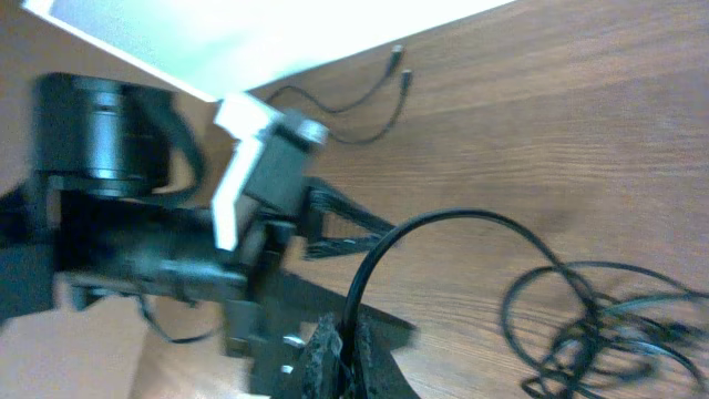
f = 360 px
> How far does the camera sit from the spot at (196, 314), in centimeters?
71.6 cm
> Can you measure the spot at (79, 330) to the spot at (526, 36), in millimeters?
952 mm
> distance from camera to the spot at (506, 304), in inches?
14.4 in
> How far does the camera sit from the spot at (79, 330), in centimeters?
73.1 cm
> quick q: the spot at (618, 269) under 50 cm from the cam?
yes
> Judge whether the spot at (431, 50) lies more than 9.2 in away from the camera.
yes
